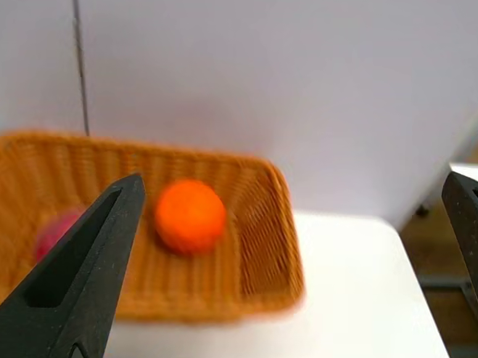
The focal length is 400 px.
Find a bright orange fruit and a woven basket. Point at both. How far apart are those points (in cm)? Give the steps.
Bright orange fruit: at (189, 207), depth: about 38.5 cm
Woven basket: at (41, 173), depth: about 41.8 cm
Gap in the image plane: about 16.5 cm
Depth gap = 41.8 - 38.5 = 3.3 cm
Distance = sqrt(gap in the image plane^2 + depth gap^2) = sqrt(16.5^2 + 3.3^2) = 16.8 cm
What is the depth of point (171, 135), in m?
0.429
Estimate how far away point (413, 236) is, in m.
1.734
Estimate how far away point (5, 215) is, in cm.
38.1
